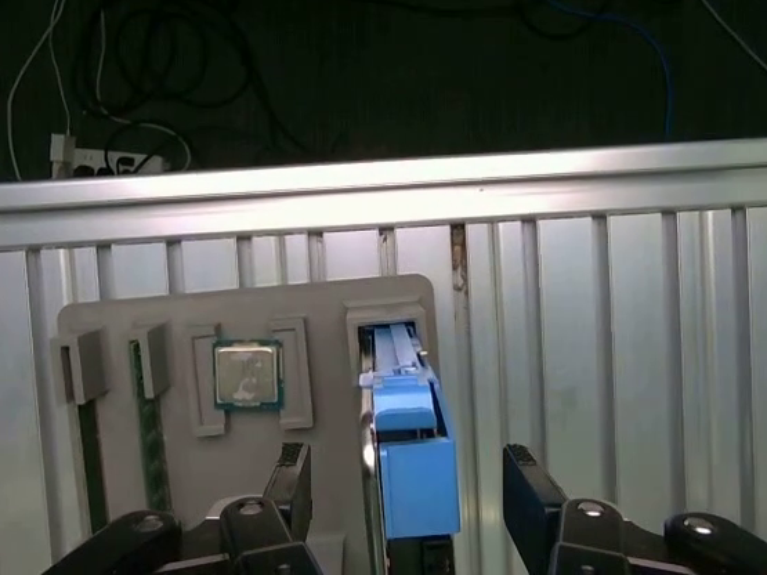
(1) Work out how far the grey fixture tray at pixel (387, 300) is from the processor chip at pixel (246, 375).
A) 8.4 centimeters B) 3.2 centimeters C) 5.2 centimeters D) 2.0 centimeters
Solution: A
(2) How wide does the processor chip at pixel (246, 375) measure?
A) 3.7 centimeters B) 7.8 centimeters
Solution: A
(3) Can you tell how far the disk at pixel (415, 442) is from the camera?
A) 14.9 centimeters B) 26.7 centimeters C) 47.9 centimeters
Solution: A
(4) Looking at this photo, is the power strip at pixel (100, 162) or the grey fixture tray at pixel (387, 300) farther from where the picture was taken?
A) the grey fixture tray B) the power strip
Solution: B
(5) Along the viewing direction, how far away is the processor chip at pixel (246, 375)?
A) 28.7 centimeters B) 48.2 centimeters
Solution: A
